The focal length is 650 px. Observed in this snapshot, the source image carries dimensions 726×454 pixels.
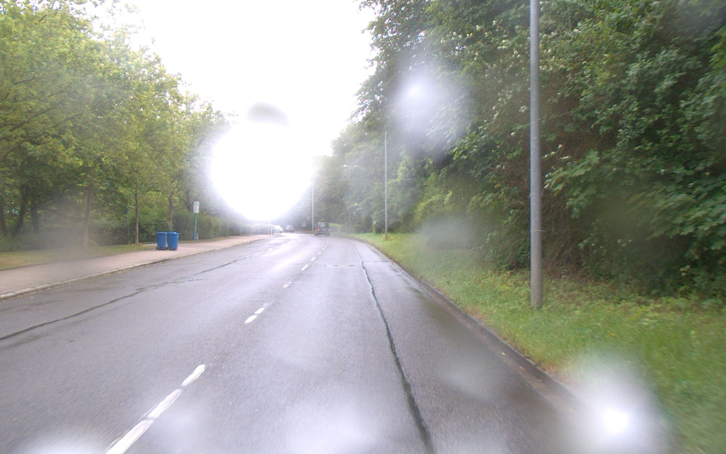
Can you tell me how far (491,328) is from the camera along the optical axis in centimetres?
924

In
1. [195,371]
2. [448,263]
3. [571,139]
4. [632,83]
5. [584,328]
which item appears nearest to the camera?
[195,371]

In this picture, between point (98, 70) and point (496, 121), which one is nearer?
point (496, 121)

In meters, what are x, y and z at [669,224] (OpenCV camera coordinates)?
(3.94, -0.03, 8.34)

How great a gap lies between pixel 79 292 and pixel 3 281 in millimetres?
3456

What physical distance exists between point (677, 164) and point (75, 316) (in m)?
9.81

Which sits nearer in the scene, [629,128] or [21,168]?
[629,128]

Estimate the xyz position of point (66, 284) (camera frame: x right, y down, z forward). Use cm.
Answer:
(-836, 154, 1844)

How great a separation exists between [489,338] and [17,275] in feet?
51.4

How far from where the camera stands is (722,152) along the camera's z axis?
8.73 m

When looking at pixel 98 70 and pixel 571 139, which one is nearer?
pixel 571 139

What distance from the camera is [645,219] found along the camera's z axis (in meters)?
8.64

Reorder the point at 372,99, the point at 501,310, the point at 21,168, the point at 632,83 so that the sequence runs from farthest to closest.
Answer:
the point at 21,168
the point at 372,99
the point at 501,310
the point at 632,83

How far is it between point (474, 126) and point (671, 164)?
4764 mm

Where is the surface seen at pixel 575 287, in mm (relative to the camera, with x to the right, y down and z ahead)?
(3924, 1061, 11993)

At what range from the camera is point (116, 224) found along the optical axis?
1968 inches

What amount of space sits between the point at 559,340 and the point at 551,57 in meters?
4.99

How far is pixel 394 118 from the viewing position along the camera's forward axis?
17945 millimetres

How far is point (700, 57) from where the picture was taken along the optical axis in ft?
29.0

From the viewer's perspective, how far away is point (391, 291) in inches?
579

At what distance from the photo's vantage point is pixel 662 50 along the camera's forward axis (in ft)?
31.8

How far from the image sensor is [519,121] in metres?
11.3

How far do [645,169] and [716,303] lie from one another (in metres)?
2.00
